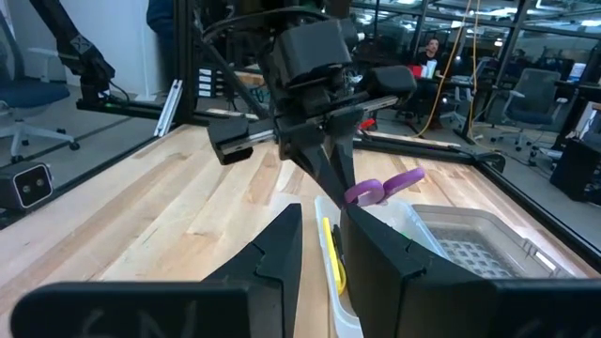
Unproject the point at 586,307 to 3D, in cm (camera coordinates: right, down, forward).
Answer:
(3.3, 1.6, 3.5)

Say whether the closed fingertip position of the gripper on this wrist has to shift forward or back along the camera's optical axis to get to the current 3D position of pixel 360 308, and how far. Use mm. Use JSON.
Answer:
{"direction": "back", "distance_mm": 23}

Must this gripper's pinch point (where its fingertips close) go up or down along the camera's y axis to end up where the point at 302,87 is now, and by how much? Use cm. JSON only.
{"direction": "up", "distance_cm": 8.3}

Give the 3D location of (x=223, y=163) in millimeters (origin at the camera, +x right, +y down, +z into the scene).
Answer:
(-67, -4, 274)

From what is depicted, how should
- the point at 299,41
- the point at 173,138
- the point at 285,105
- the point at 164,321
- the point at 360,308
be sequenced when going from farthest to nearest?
the point at 173,138 → the point at 285,105 → the point at 299,41 → the point at 360,308 → the point at 164,321

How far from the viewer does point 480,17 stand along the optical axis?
3.614 metres

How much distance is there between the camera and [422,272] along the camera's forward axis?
0.061 metres

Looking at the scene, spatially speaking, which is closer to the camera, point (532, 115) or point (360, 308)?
point (360, 308)

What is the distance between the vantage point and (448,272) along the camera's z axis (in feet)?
0.200

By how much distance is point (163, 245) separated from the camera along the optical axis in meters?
0.341

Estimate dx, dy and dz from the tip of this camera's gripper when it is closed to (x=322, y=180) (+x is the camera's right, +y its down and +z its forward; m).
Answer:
(0.009, -0.008, 0.143)

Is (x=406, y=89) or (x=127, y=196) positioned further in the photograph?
(x=127, y=196)

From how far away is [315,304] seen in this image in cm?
29.0

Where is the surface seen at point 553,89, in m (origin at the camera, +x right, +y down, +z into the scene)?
(2.846, -0.882, 3.377)

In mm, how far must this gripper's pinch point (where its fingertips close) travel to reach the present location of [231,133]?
153

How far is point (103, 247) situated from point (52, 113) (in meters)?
3.801

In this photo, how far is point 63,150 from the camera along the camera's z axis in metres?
2.440

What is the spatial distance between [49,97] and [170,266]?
2687 millimetres

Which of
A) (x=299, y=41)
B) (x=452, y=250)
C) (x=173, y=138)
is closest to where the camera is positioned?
(x=299, y=41)

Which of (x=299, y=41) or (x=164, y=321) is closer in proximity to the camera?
(x=164, y=321)

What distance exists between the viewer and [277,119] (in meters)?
0.250

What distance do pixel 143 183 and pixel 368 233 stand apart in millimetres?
467

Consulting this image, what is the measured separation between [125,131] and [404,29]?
333.4 cm

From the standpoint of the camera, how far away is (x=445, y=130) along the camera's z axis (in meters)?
3.994

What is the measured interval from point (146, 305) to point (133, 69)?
425.3cm

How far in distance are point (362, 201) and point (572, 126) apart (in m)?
4.203

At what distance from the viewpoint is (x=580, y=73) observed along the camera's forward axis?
11.546 feet
